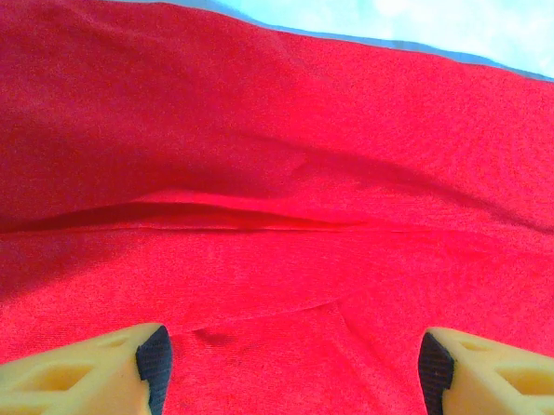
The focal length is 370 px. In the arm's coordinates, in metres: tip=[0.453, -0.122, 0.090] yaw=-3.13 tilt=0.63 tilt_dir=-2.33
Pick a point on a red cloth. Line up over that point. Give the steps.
Red cloth: pixel (301, 202)
Spot straight below the gripper: (228, 293)
Offset right in the picture ≈ 0.031 m
Offset up in the picture ≈ 0.037 m
Picture right, in the arm's axes = (cos(yaw), sin(yaw)) = (cos(-3.13), sin(-3.13)) = (-1.000, -0.012)
Picture up, in the arm's axes = (-sin(yaw), cos(yaw)) = (0.012, -1.000)
Move = offset right × picture right + offset up × picture up = 0.031 × (-1.000, -0.012) + 0.037 × (0.012, -1.000) = (-0.031, -0.037) m
Goal = tip + move = (0.453, -0.122) + (-0.031, -0.037) = (0.422, -0.159) m
Length of the move = √((-0.031)² + (-0.037)²) = 0.048 m
Already lined up (within 0.02 m)? 0.048 ≥ 0.02, so no
